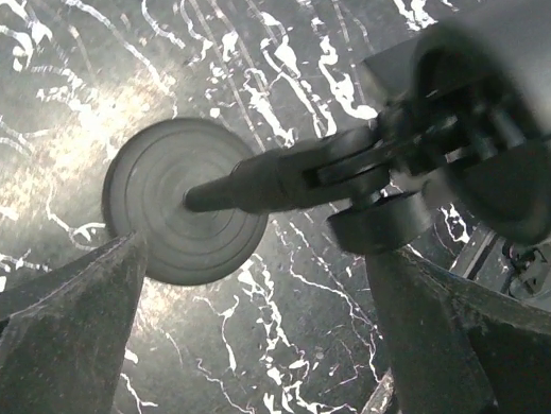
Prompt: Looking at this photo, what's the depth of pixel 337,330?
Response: 0.336 meters

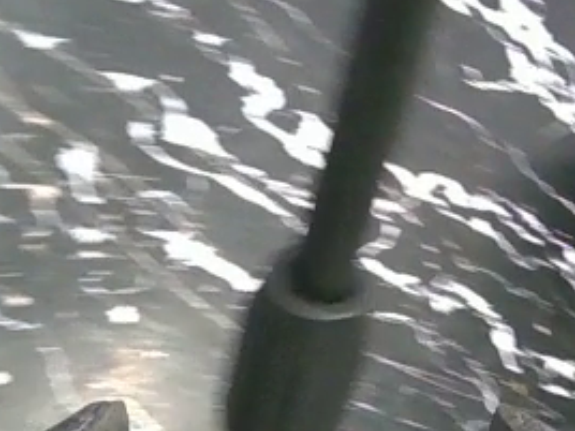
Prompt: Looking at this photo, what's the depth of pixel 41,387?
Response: 0.266 meters

